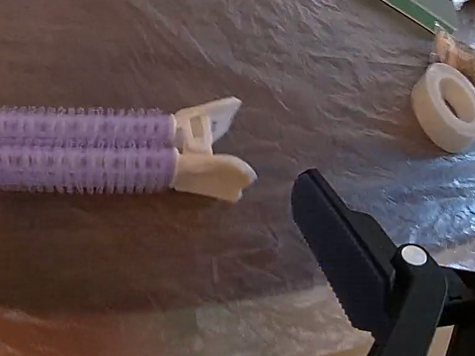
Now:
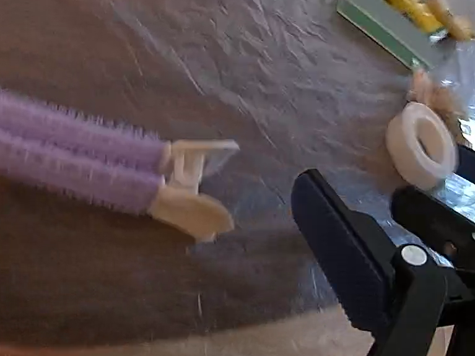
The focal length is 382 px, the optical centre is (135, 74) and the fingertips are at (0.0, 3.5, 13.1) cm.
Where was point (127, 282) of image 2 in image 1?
[141, 248]
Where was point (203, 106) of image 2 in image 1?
[215, 76]
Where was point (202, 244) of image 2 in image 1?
[221, 207]
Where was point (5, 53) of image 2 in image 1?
[21, 43]
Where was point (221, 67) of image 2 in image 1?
[233, 41]
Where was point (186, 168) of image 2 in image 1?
[196, 134]
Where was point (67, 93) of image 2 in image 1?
[80, 76]
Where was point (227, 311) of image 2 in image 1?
[244, 277]
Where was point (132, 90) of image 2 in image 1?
[143, 66]
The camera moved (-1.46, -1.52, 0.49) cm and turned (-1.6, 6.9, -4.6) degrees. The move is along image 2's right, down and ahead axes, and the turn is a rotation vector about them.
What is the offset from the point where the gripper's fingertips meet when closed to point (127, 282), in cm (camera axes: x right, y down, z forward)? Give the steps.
Match in image 1: (141, 248)
Lens distortion: too large to triangulate
Depth ≈ 11.3 cm
Right of the camera ≈ -0.2 cm
Down from the camera ≈ 6.9 cm
From the fingertips = (right, down, depth) - fingertips = (-0.2, 6.9, 11.3) - (0.0, 3.5, 13.1) = (-0.2, 3.4, -1.8) cm
If I closed now, would that point be between the fingertips? no
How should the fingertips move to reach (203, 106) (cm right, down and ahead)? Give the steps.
Match in image 1: (215, 76)
Lens distortion: small
Corrected for the turn = (215, 76) rotated by (1.6, -6.9, 4.6) degrees = (168, 70)
Parallax in y = 70 - 106 = -36 px
Pixels from centre = 70 - 74 = -4 px
Depth = (focal length × move down - pixels from centre × move ahead) / parallax = (382 × (-1.52) - (-4) × 0.49) / (-36) = (-580.64 - (-1.96)) / (-36) = -578.68 / (-36) = 16.1 cm
Right of the camera = (x - centre x) × depth / focal length = (203 - 135) × 16.1 / 382 = 2.9 cm
Down from the camera = (y - centre y) × depth / focal length = (106 - 74) × 16.1 / 382 = 1.3 cm
From the fingertips = (right, down, depth) - fingertips = (2.9, 1.3, 16.1) - (0.0, 3.5, 13.1) = (2.9, -2.2, 3.0) cm
If I closed now, would that point be between the fingertips? no
